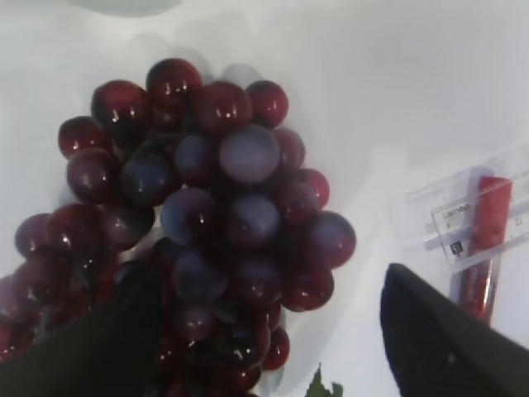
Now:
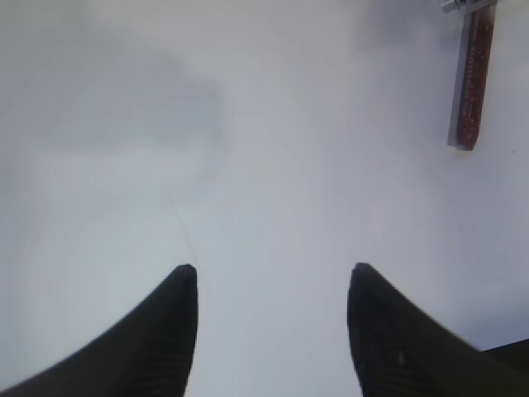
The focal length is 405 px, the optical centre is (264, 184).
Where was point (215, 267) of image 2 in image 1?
out of view
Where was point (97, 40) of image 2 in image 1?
out of view
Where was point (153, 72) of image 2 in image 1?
out of view
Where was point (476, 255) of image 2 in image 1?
out of view
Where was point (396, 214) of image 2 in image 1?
out of view
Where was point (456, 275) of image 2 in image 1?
out of view
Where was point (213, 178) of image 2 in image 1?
out of view
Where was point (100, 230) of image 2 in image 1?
out of view
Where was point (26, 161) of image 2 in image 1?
out of view
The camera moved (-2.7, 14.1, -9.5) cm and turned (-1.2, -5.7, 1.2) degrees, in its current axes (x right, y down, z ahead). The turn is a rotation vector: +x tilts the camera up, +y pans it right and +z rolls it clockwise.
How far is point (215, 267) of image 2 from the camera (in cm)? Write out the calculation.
Match in image 1: out of view, so can't triangulate
Depth ≈ 30.9 cm
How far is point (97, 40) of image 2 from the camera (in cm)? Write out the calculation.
Match in image 1: out of view, so can't triangulate
Depth ≈ 28.1 cm
